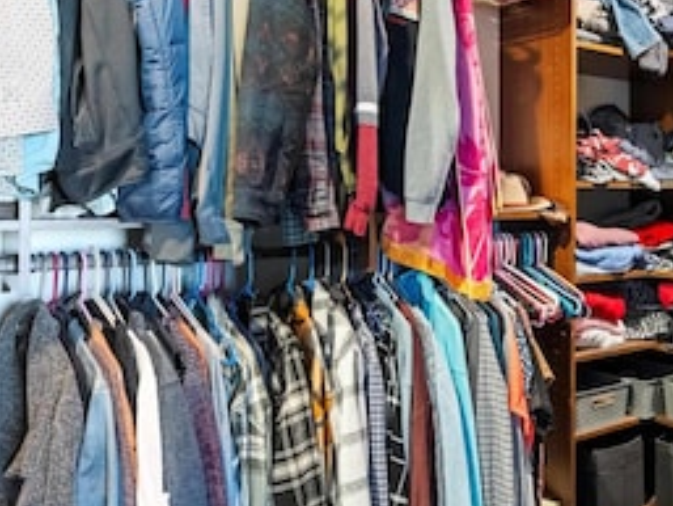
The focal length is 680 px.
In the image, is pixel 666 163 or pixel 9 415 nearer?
pixel 9 415

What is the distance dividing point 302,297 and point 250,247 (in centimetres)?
18

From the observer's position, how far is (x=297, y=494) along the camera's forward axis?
1.50m

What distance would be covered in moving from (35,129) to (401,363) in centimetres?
92

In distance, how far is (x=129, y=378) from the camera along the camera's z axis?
4.63ft

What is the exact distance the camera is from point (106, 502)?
1.35 metres

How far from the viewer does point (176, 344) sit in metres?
1.48

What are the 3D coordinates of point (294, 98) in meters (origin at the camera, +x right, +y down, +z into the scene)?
(-0.08, -0.32, 1.40)

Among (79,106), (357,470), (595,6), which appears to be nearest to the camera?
(79,106)

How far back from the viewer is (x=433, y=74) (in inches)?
61.2

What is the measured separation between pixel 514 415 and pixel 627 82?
65.7 inches

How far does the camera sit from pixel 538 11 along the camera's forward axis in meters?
2.22

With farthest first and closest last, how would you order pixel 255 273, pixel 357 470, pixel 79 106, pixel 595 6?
1. pixel 595 6
2. pixel 255 273
3. pixel 357 470
4. pixel 79 106

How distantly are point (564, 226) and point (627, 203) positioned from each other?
0.55 meters

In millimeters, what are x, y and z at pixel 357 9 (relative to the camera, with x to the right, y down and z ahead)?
(57, -560, 1513)

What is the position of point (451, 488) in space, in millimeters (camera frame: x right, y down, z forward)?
(291, 563, 1650)

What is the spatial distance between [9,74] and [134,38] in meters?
0.24

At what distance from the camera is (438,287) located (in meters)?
1.84

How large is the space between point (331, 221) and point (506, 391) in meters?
0.70

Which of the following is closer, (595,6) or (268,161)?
(268,161)

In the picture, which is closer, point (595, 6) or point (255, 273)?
point (255, 273)

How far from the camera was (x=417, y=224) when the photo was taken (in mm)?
1675

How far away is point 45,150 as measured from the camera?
1.27 metres
